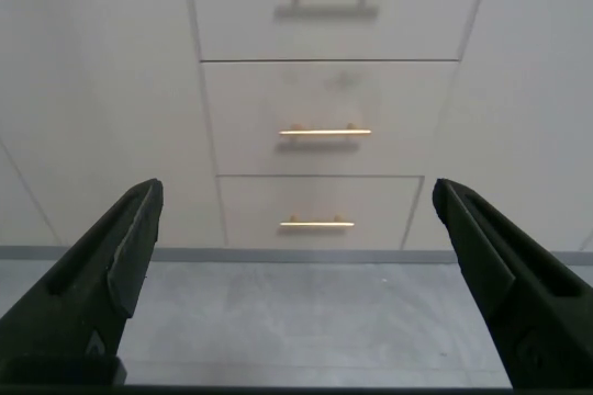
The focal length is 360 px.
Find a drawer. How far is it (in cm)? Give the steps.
Position in the image: (371, 201)
Edge pixels: (224, 212), (410, 212)
Size in pixels = 410 - 224 = 186 px
True size ≈ 41.3 cm
Distance from the camera = focal length * true size / size in pixels = 360 * 41.3 / 186 = 79.9 cm
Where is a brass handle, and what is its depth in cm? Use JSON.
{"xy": [295, 131], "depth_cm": 65.3}
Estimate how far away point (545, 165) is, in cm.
70.5
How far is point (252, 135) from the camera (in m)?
0.661
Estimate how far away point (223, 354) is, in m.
0.726
